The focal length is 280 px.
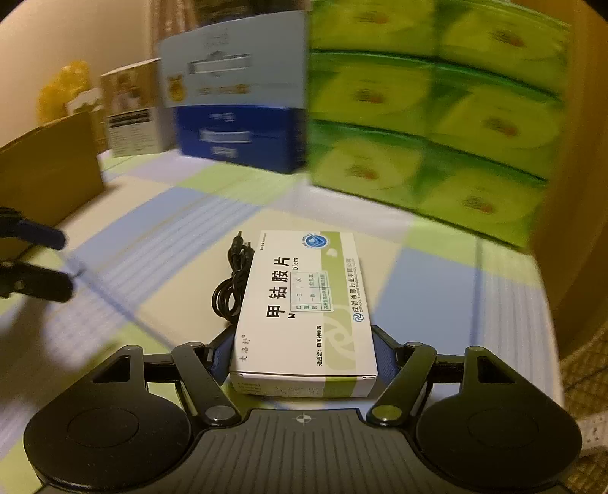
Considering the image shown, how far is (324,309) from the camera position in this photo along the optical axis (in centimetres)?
13.9

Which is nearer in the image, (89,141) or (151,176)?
(89,141)

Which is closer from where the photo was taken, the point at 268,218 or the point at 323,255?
the point at 323,255

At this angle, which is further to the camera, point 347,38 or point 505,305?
point 347,38

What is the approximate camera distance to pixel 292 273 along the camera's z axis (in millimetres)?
158

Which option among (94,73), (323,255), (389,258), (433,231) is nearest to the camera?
(323,255)

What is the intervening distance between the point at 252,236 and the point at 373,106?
176 millimetres

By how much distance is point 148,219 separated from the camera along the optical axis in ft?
0.909

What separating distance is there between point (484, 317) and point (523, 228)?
0.126 m

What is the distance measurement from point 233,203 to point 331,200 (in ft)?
0.351

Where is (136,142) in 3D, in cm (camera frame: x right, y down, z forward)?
(-32.5, -23.5, 45.0)

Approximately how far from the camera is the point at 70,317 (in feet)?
0.549

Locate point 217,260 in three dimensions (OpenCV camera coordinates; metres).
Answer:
(-0.070, -0.002, 0.226)

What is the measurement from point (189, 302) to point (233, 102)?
288 mm

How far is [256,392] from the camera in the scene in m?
0.121

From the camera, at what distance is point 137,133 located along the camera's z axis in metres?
0.436

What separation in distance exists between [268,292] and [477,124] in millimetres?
235

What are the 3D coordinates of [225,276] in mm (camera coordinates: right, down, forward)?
(-59, 11, 210)

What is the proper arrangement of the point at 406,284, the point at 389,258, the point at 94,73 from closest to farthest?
1. the point at 406,284
2. the point at 389,258
3. the point at 94,73

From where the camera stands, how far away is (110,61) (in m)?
1.182

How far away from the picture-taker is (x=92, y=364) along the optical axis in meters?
0.140

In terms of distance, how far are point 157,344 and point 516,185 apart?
326 millimetres

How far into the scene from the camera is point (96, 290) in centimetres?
19.3
